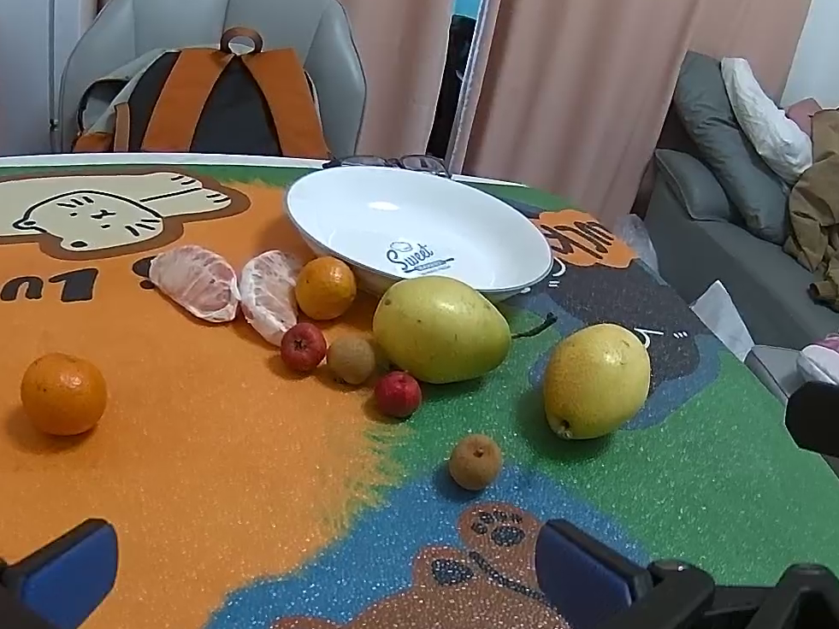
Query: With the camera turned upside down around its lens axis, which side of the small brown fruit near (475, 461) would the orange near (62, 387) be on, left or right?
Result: right
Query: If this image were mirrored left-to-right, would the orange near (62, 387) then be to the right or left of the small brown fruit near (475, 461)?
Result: right
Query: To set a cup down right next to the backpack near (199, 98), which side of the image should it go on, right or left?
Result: left
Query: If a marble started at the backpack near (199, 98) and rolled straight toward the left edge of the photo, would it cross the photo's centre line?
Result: no
